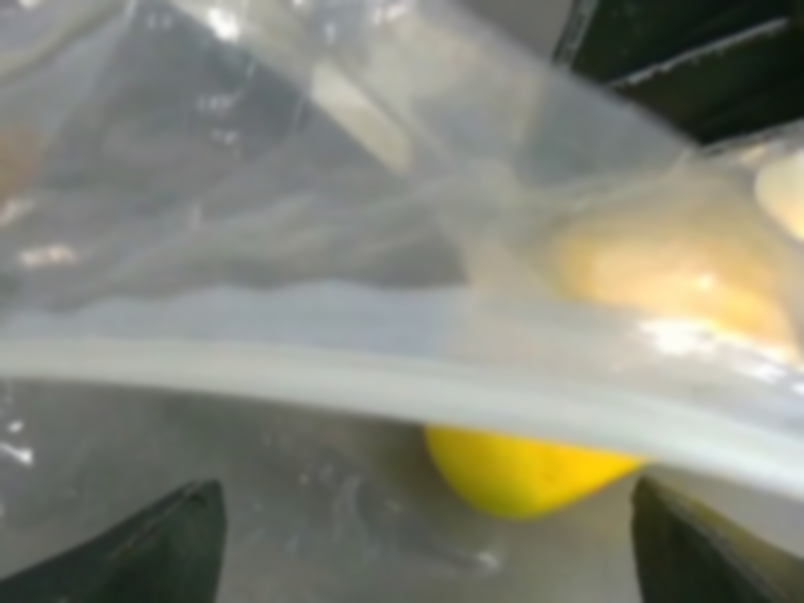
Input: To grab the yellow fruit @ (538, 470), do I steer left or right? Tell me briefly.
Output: Right, that's it.
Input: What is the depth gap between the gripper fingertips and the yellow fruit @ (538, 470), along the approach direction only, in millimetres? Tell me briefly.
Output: 20 mm from the fingertips.
